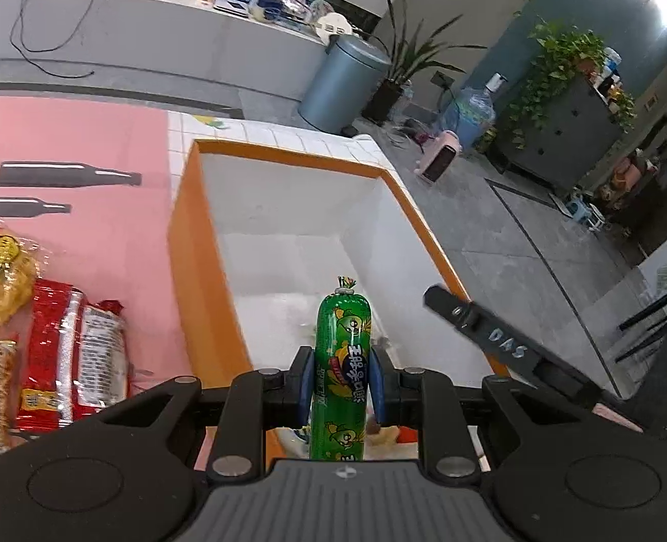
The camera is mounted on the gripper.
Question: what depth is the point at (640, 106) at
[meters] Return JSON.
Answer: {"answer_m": 2.77}

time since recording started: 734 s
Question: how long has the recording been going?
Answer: it's been going for 734 seconds.

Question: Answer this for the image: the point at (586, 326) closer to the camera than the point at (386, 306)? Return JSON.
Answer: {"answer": false}

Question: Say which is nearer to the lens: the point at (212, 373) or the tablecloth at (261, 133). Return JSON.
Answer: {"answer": "point at (212, 373)"}

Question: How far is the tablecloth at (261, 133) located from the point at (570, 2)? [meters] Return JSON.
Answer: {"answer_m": 2.40}

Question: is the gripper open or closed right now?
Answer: closed on an object

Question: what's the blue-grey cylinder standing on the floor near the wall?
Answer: it looks like a trash can.

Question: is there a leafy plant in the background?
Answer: yes, there is

